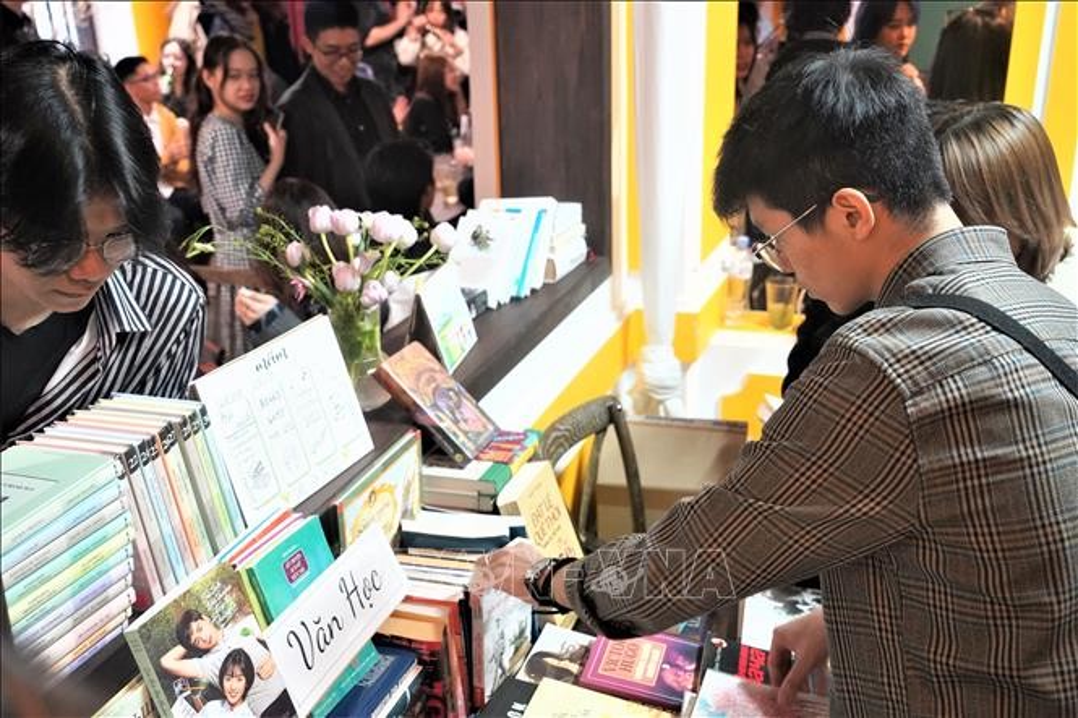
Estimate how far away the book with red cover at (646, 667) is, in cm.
153.0
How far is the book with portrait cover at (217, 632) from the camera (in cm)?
109.0
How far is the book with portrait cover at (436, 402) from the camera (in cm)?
180.9
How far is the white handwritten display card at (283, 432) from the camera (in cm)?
141.4
